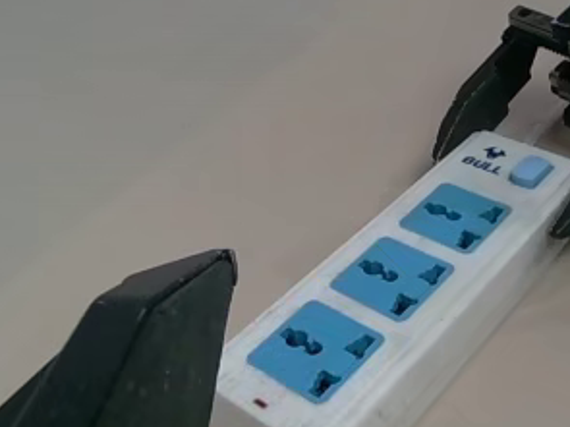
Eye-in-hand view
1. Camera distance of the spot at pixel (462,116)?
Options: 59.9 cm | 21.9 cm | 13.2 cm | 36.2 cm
36.2 cm
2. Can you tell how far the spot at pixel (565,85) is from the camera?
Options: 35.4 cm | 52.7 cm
35.4 cm
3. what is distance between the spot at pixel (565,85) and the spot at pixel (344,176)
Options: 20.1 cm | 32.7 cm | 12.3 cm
12.3 cm
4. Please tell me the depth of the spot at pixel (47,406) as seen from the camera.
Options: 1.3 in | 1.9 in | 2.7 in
2.7 in
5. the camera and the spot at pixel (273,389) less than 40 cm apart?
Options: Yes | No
Yes
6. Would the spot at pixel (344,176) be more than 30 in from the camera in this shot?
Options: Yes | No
No
